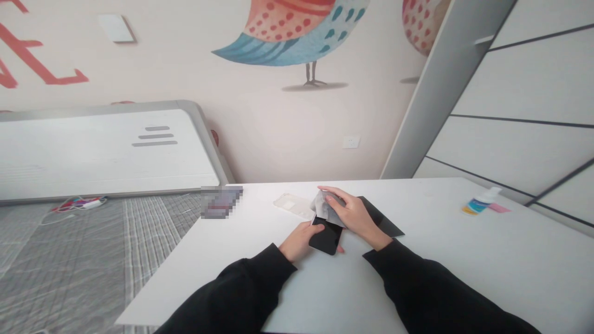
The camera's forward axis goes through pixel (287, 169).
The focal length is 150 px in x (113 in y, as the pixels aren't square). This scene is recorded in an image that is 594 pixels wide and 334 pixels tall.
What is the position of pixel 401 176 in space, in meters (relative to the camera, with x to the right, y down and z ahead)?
(0.677, 0.054, 0.878)

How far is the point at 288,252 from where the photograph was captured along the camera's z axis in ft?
0.814

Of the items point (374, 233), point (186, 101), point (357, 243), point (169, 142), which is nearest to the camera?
point (374, 233)

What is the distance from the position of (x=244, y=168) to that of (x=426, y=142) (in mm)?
986

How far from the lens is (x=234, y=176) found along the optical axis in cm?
97.2

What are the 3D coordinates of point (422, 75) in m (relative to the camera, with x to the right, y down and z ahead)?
(0.589, -0.541, 0.642)

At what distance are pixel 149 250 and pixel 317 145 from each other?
0.955 meters

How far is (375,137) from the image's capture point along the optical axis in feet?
2.796

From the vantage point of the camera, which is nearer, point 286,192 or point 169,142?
point 286,192

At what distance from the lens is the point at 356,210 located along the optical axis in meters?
0.282

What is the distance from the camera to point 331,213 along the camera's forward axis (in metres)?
0.314

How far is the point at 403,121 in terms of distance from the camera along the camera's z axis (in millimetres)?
771

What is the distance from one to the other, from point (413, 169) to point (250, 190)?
871mm

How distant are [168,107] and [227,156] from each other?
1.257ft

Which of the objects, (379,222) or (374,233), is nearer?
(374,233)

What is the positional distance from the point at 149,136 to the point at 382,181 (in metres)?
1.015

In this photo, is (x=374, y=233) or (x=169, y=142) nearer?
(x=374, y=233)

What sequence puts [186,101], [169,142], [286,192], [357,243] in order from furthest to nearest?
[169,142]
[186,101]
[286,192]
[357,243]

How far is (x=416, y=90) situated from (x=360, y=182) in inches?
25.64

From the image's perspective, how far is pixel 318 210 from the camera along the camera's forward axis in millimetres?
302

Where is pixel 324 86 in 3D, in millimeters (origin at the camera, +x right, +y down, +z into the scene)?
(171, -513, 683)

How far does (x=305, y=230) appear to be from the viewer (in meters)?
0.269

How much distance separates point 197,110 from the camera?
617 millimetres
